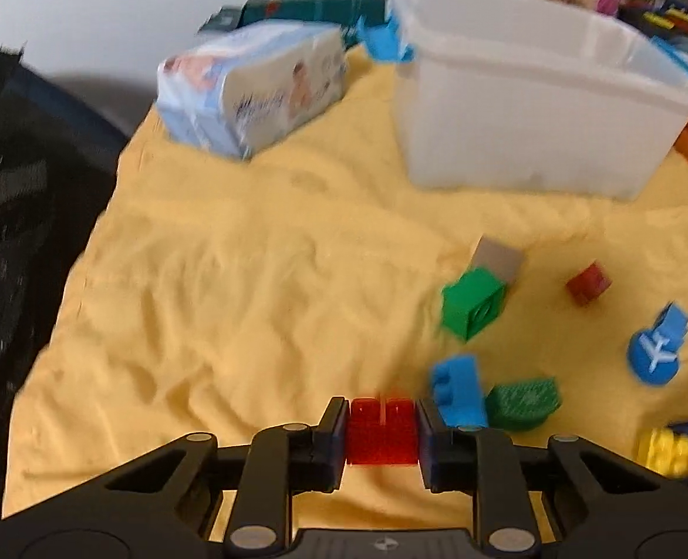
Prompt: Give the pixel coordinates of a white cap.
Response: I'd need a view that shows the white cap, and this one doesn't.

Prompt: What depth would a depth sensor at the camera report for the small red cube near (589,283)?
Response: 25.6 centimetres, roughly.

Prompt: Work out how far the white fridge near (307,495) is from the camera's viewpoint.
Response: This photo doesn't show any white fridge.

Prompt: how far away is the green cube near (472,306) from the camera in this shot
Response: Looks like 22.8 centimetres.

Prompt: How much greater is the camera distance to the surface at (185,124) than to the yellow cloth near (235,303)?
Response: 9.2 centimetres farther.

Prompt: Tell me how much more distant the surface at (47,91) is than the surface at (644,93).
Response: by 26.1 centimetres

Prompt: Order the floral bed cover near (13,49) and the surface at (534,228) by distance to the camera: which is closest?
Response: I can't see the floral bed cover here.

